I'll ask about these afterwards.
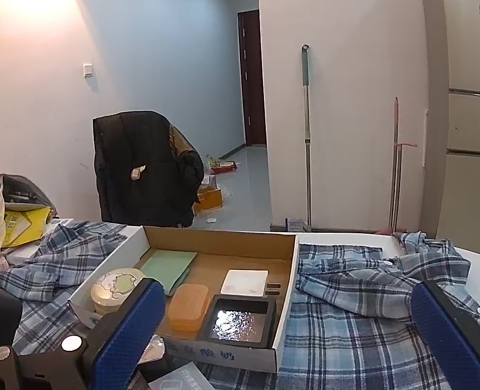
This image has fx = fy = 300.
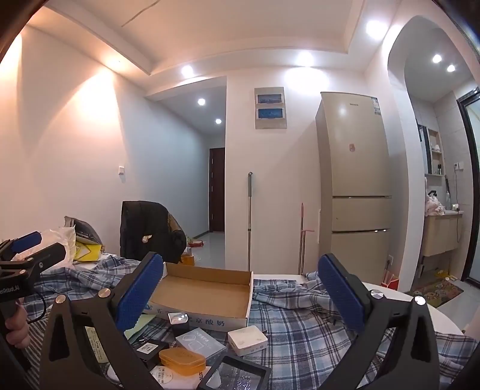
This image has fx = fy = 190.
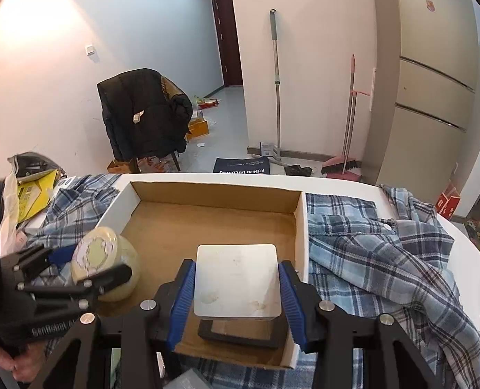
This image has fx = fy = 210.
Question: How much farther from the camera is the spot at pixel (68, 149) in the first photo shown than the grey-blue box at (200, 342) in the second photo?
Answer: 1.56 meters.

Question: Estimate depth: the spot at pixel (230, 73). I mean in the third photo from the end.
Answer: Roughly 3.98 meters.

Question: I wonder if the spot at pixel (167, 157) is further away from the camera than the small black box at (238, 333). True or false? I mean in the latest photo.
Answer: True.

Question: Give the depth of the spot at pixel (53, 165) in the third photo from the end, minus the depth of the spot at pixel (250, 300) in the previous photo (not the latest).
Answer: 1.36 meters.

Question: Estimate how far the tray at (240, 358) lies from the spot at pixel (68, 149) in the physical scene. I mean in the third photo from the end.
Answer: Roughly 1.99 meters.

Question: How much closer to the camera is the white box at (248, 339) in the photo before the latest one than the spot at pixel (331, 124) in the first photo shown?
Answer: 1.34 meters.

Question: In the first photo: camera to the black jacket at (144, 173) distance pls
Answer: Roughly 1.51 meters.

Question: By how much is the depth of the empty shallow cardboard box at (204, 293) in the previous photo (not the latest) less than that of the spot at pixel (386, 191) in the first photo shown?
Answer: 1.17 meters.

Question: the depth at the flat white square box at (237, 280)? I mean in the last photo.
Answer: Roughly 0.12 meters.

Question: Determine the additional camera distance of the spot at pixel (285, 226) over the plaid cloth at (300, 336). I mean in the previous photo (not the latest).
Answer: Roughly 1.47 meters.

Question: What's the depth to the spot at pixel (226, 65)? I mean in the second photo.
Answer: Roughly 1.72 meters.

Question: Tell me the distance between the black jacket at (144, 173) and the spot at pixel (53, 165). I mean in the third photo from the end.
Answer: Roughly 0.75 meters.

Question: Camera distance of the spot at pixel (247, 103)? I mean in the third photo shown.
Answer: Roughly 1.51 meters.

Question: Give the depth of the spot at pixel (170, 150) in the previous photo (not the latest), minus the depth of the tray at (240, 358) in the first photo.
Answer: 2.69 meters.

